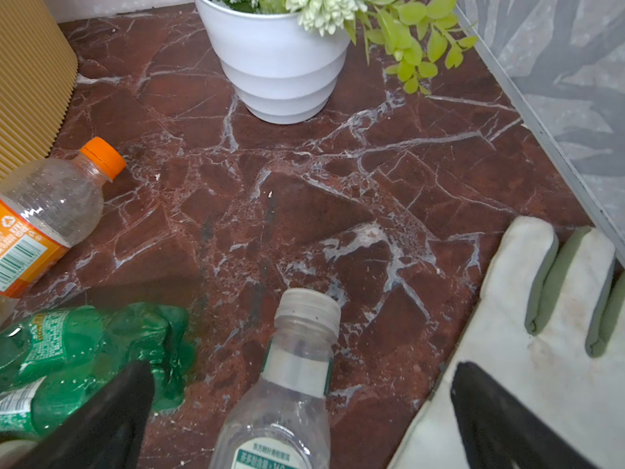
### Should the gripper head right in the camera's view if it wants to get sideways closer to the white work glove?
yes

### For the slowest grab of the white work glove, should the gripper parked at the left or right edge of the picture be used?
left

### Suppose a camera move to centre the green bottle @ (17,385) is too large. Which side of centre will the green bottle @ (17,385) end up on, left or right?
right

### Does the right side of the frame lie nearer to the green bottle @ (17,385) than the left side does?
no

